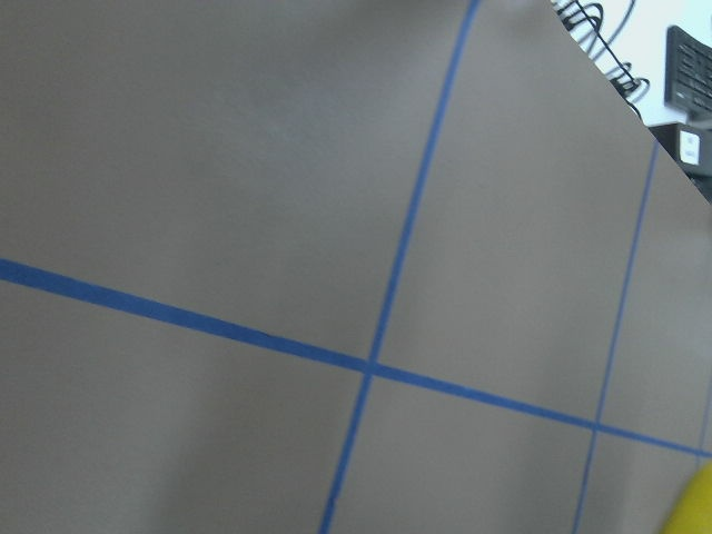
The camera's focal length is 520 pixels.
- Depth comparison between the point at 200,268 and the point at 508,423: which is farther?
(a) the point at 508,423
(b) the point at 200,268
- (a)
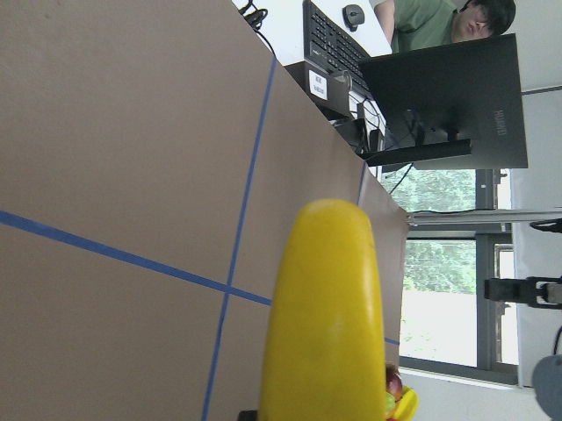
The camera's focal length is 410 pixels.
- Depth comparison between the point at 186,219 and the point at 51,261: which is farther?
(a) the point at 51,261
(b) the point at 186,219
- (b)
